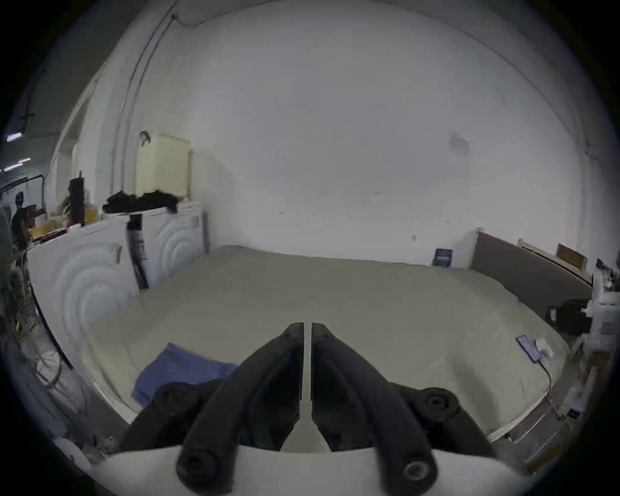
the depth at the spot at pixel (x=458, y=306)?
64.5 cm
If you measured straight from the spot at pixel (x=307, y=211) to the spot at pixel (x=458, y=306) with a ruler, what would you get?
106.2 cm
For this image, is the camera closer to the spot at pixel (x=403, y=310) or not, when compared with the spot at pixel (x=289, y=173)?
yes
